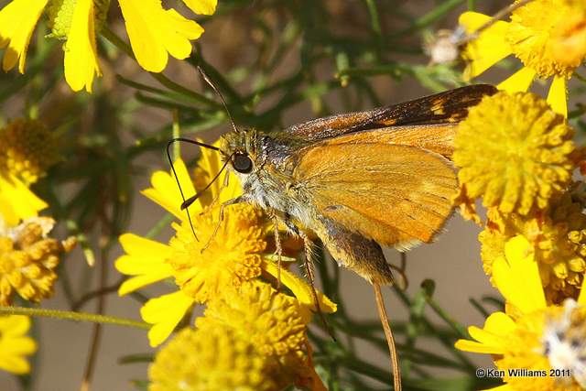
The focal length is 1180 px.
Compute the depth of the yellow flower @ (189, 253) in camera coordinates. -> Approx. 0.091 m.
